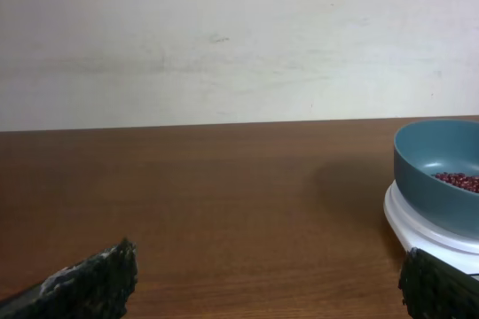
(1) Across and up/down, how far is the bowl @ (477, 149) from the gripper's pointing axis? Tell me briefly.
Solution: It's 25.5 centimeters right and 7.2 centimeters down.
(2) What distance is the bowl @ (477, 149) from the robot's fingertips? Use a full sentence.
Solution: The distance separating the bowl from the fingertips is 36.8 centimeters.
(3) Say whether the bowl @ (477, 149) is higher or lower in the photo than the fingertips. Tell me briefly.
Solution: The bowl @ (477, 149) is higher in the photo.
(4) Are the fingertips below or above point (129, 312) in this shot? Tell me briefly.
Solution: In the shot, the fingertips are above point (129, 312).
